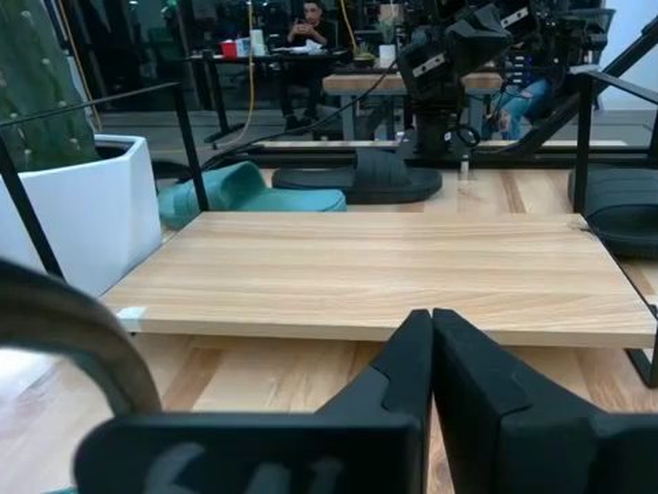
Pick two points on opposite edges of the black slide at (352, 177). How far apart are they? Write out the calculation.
True size ≈ 24.5 cm
Opposite edges: (273, 177), (440, 177)
Size in pixels = 440 - 273 = 167 px
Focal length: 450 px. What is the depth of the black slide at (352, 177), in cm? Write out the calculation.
Depth = focal length * true size / size in pixels = 450 * 24.5 / 167 = 66.0 cm
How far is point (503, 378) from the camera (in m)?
0.068
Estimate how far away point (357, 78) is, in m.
2.097
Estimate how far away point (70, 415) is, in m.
0.298
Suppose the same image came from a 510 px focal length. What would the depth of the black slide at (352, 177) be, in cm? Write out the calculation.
Depth = focal length * true size / size in pixels = 510 * 24.5 / 167 = 74.8 cm
